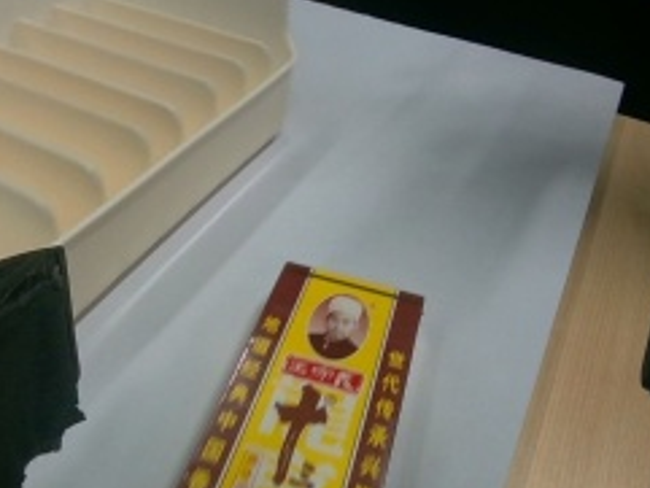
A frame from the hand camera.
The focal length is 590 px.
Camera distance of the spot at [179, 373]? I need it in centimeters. Close to 22.6 cm.
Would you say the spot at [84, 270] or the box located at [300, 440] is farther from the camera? The spot at [84, 270], it's more distant.
